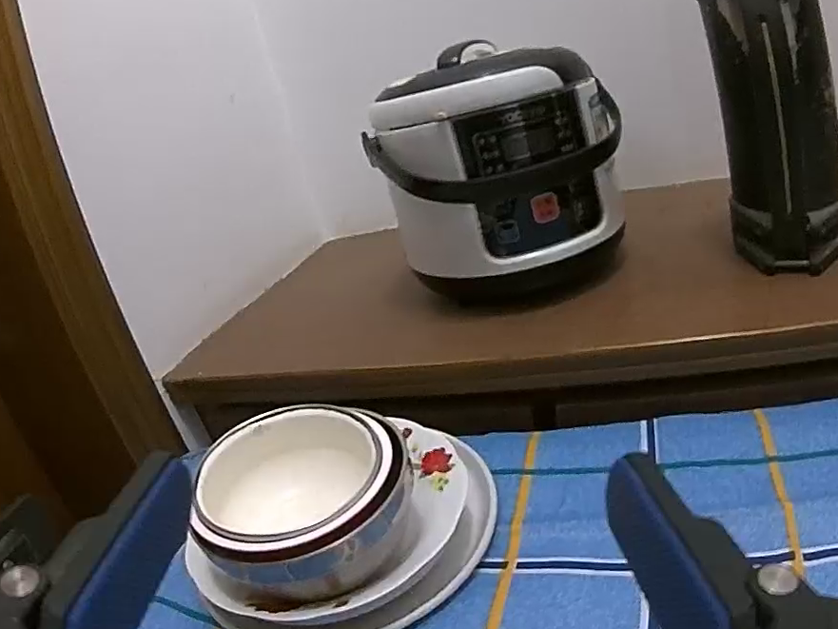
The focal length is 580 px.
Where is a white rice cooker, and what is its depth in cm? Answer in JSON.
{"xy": [508, 186], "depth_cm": 43.4}
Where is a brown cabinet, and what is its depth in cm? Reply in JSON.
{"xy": [698, 319], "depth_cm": 38.2}
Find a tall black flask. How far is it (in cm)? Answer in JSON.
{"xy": [774, 81], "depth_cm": 32.7}
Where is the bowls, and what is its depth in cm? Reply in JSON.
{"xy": [289, 490], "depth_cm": 31.3}
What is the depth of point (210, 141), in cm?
66.1
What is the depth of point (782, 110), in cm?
33.5
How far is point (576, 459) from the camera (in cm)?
35.8
